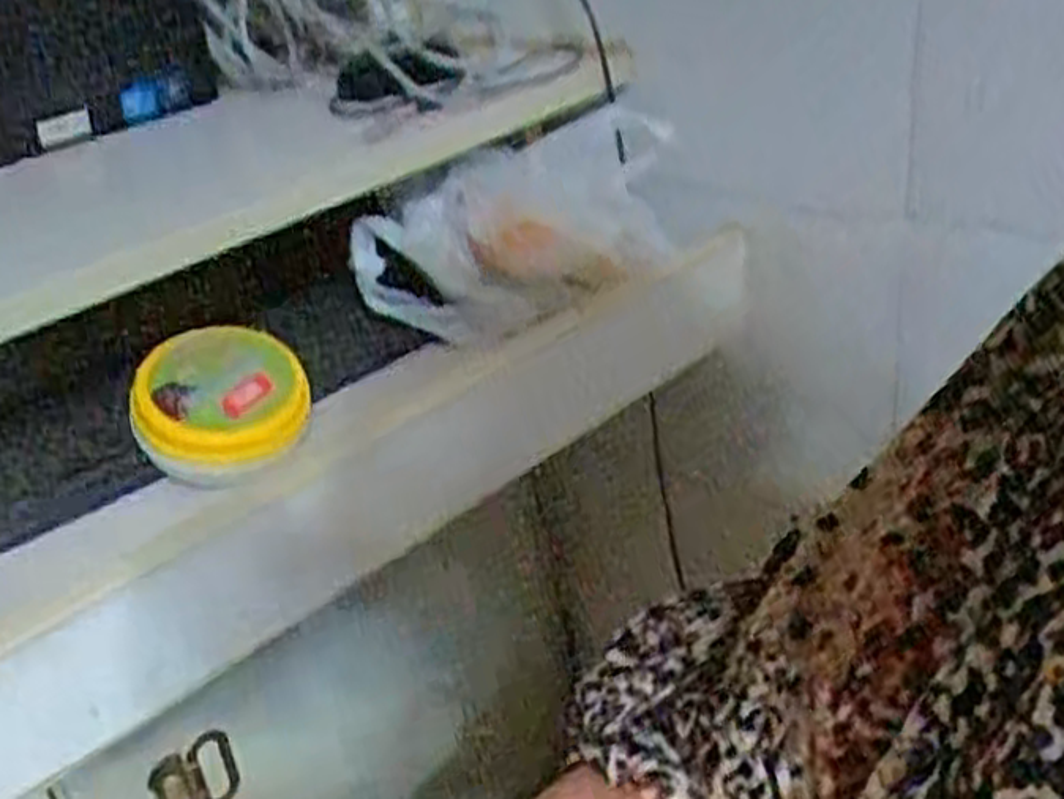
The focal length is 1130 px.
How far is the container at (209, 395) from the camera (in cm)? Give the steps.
Edge pixels: (128, 404), (312, 404)
Real span ~ 10.1 cm
Span in the image = 312 - 128 = 184 px
Distance from the camera = focal length * real span / span in the image = 1130 * 10.1 / 184 = 62.0 cm
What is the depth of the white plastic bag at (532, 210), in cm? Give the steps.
Edge pixels: (355, 284), (672, 138)
Real span ~ 21.5 cm
Span in the image = sqrt((672 - 355)**2 + (284 - 138)**2) = 349 px
Distance from the camera = focal length * real span / span in the image = 1130 * 21.5 / 349 = 69.6 cm
